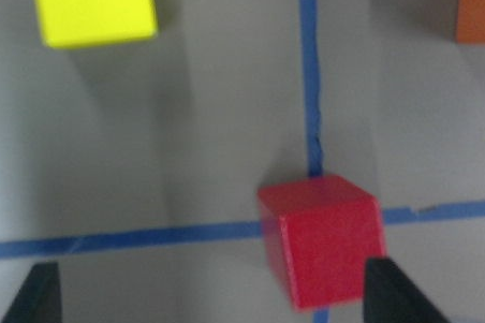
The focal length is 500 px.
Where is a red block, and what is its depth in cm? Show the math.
Position in the image: (322, 224)
Edge pixels: (313, 178), (336, 302)
Span in pixels = √((336 − 313)² + (302 − 178)²) = 126 px
Actual span ≈ 6.3 cm
Distance = focal length × actual span / span in pixels = 500 × 6.3 / 126 = 25.0 cm
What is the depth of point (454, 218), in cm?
28.7
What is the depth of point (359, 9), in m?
0.273
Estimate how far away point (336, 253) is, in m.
0.235
